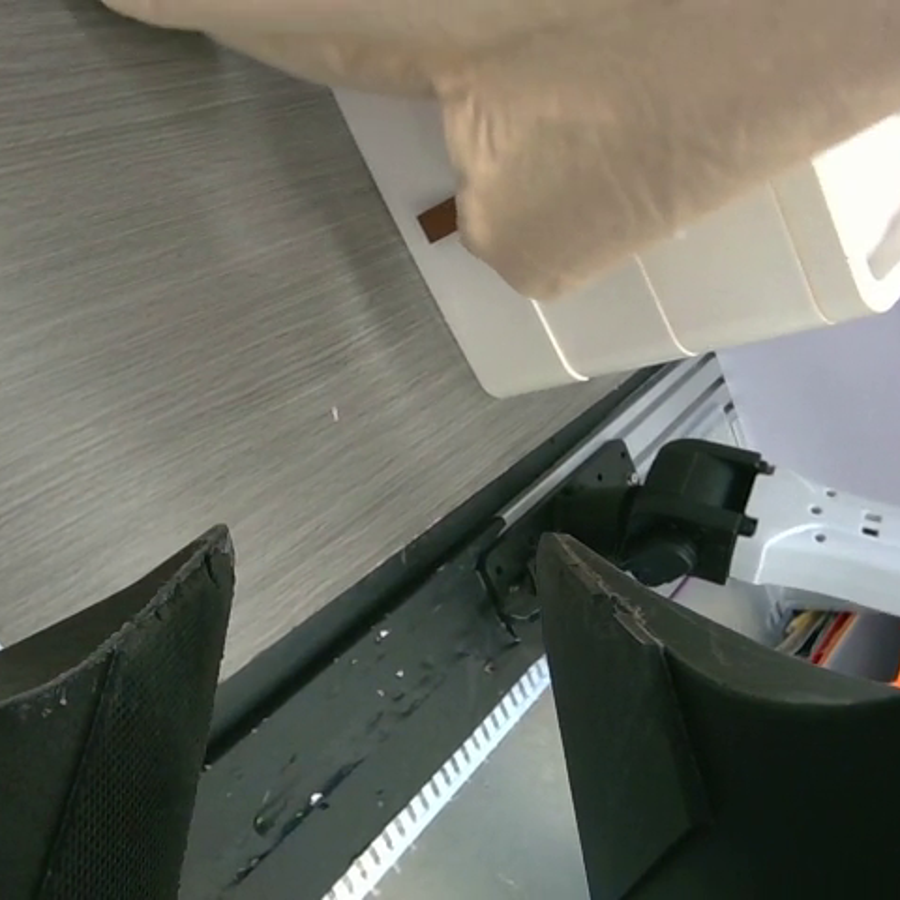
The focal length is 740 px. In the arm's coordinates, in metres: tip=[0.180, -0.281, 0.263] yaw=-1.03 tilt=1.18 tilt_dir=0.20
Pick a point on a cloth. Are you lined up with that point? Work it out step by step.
Cloth: at (608, 120)
Where the gripper would land if it went straight down: (55, 571)
Gap right in the picture ≈ 0.140 m
Gap up in the picture ≈ 0.178 m
Picture right, in the arm's axes = (cos(yaw), sin(yaw)) = (cos(-1.03), sin(-1.03)) = (0.515, -0.857)
Picture up, in the arm's axes = (-sin(yaw), cos(yaw)) = (0.857, 0.515)
Move = gap right * picture right + gap up * picture up = 0.140 * (0.515, -0.857) + 0.178 * (0.857, 0.515) = (0.225, -0.028) m
New position = tip + move = (0.180, -0.281) + (0.225, -0.028) = (0.405, -0.309) m
Distance to move = sqrt(0.225^2 + (-0.028)^2) = 0.227 m
Lined up (within 0.02 m)? 0.227 >= 0.02, so no
